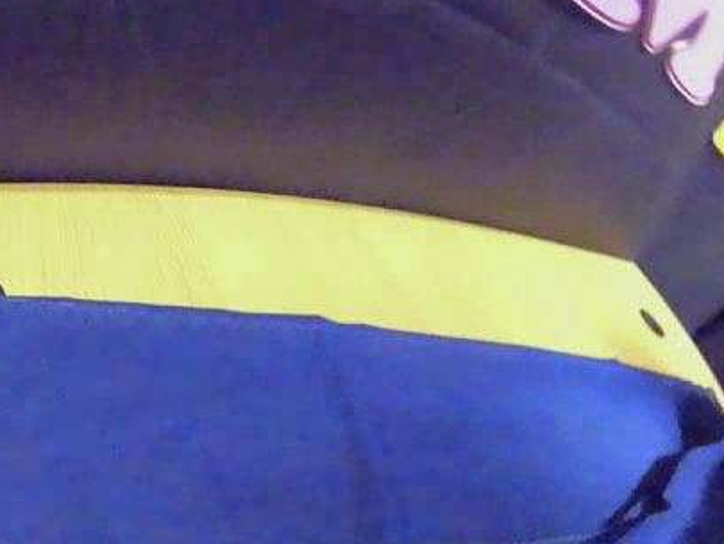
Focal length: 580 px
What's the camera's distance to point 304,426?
10.2 inches.
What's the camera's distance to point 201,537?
7.6 inches.
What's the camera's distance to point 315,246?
14.8 inches.
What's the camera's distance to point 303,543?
8.4 inches.
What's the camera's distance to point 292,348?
11.4 inches.
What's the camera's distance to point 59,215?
11.8 inches.
